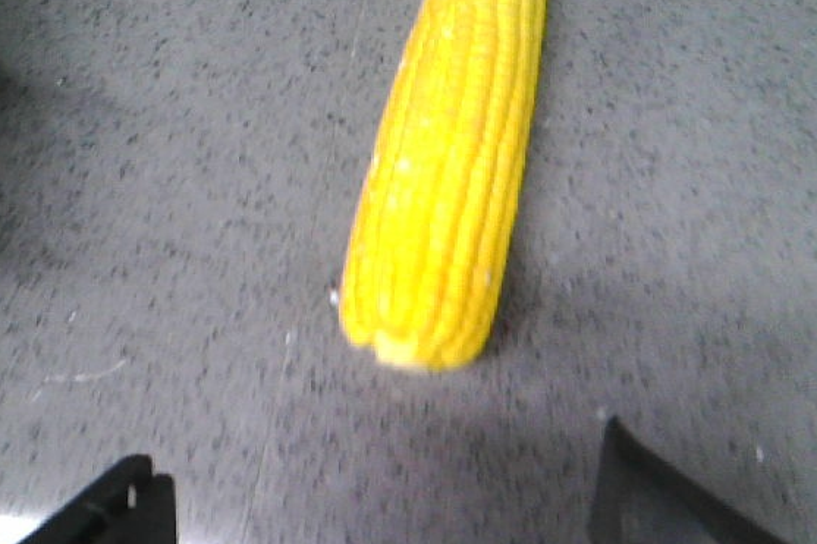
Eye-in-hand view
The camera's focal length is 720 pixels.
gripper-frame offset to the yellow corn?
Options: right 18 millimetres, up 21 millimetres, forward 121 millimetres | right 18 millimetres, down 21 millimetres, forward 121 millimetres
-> right 18 millimetres, up 21 millimetres, forward 121 millimetres
